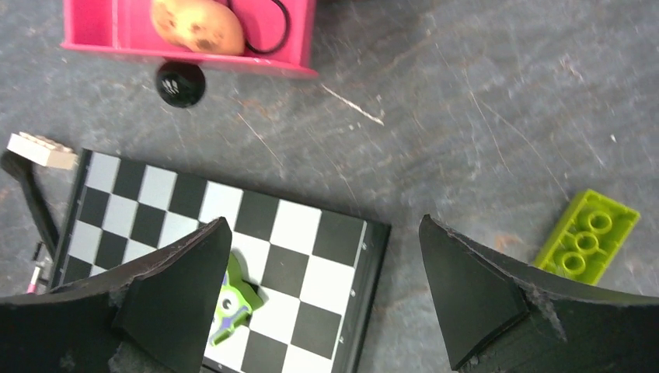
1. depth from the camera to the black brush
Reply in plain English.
Maybe 40.0 centimetres.
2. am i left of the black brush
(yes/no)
no
